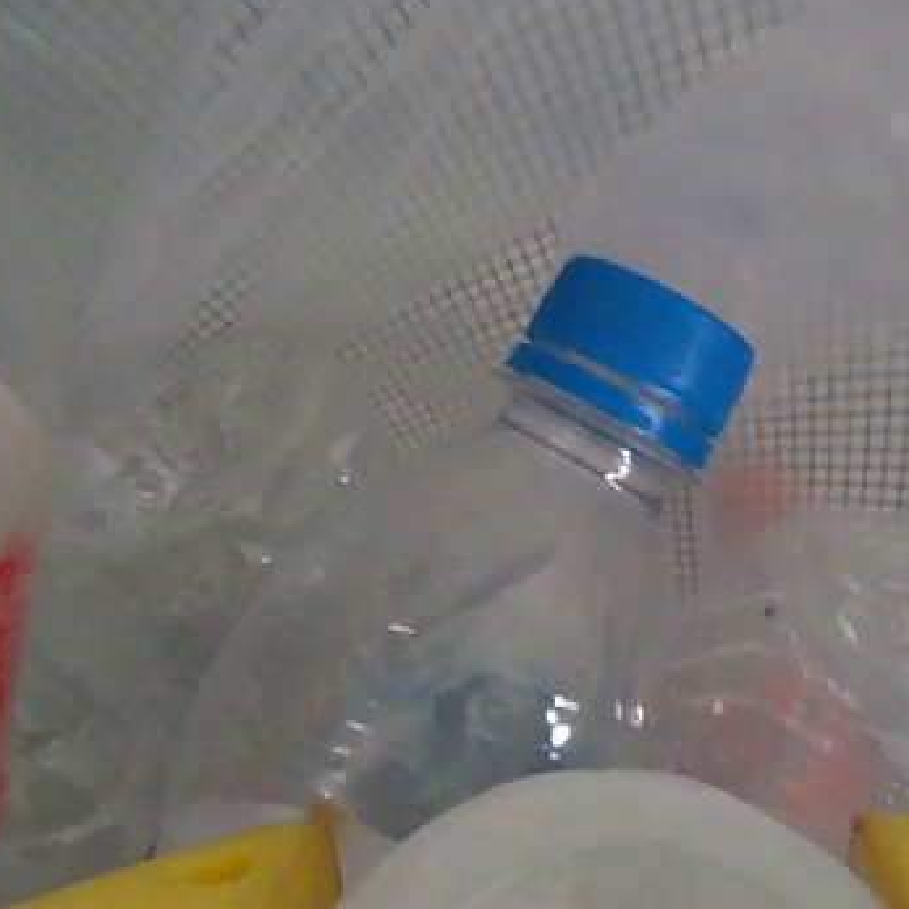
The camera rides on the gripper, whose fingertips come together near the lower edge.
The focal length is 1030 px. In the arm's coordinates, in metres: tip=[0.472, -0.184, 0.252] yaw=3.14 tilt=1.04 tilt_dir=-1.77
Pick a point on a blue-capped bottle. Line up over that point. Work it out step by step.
Blue-capped bottle: at (446, 645)
Spot straight below the gripper: (582, 878)
Offset right in the picture ≈ -0.010 m
Offset up in the picture ≈ 0.030 m
Picture right, in the arm's axes = (cos(yaw), sin(yaw)) = (cos(3.14), sin(3.14)) = (-1.000, 0.002)
Picture up, in the arm's axes = (-sin(yaw), cos(yaw)) = (-0.002, -1.000)
Move = offset right × picture right + offset up × picture up = -0.010 × (-1.000, 0.002) + 0.030 × (-0.002, -1.000) = (0.010, -0.030) m
New position = tip + move = (0.472, -0.184) + (0.010, -0.030) = (0.482, -0.214) m
Distance to move = √(0.010² + (-0.030)²) = 0.032 m
Lined up already (within 0.02 m)? 0.032 ≥ 0.02, so no
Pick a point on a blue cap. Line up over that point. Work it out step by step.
Blue cap: at (622, 344)
Spot straight below the gripper: (582, 878)
Offset right in the picture ≈ 0.006 m
Offset up in the picture ≈ 0.066 m
Picture right, in the arm's axes = (cos(yaw), sin(yaw)) = (cos(3.14), sin(3.14)) = (-1.000, 0.002)
Picture up, in the arm's axes = (-sin(yaw), cos(yaw)) = (-0.002, -1.000)
Move = offset right × picture right + offset up × picture up = 0.006 × (-1.000, 0.002) + 0.066 × (-0.002, -1.000) = (-0.006, -0.066) m
New position = tip + move = (0.472, -0.184) + (-0.006, -0.066) = (0.466, -0.250) m
Distance to move = √((-0.006)² + (-0.066)²) = 0.066 m
Lined up already (within 0.02 m)? 0.066 ≥ 0.02, so no
